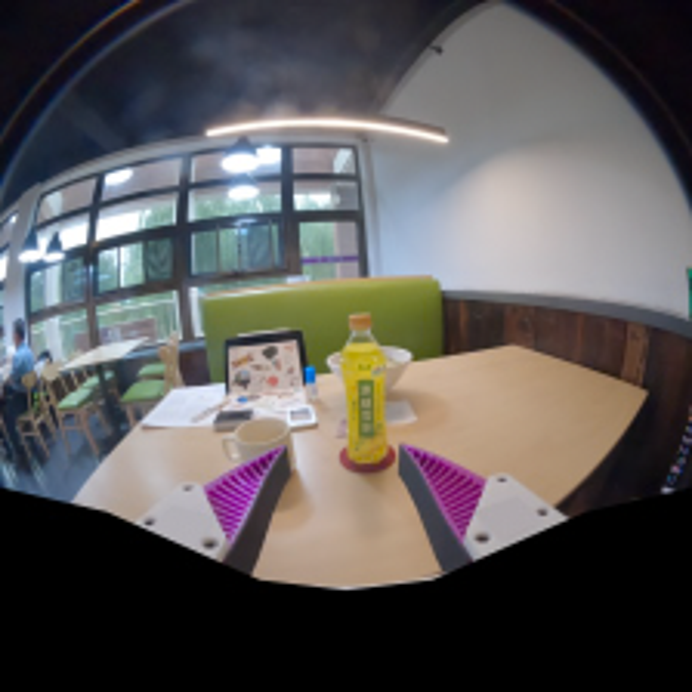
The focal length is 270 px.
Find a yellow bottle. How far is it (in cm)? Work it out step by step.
Location: (366, 393)
Opposite edges: (348, 388), (385, 387)
Apparent size = √((385 - 348)² + (388 - 387)²) = 37 px
Real size ≈ 5.3 cm
Depth = focal length × real size / apparent size = 270 × 5.3 / 37 = 38.7 cm
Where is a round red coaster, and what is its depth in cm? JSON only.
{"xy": [369, 468], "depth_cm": 39.5}
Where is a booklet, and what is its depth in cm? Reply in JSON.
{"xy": [193, 403], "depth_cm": 69.1}
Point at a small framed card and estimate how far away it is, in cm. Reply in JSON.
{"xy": [267, 372], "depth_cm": 79.1}
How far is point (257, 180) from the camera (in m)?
2.720
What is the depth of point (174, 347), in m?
2.005
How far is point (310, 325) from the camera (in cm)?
142.4
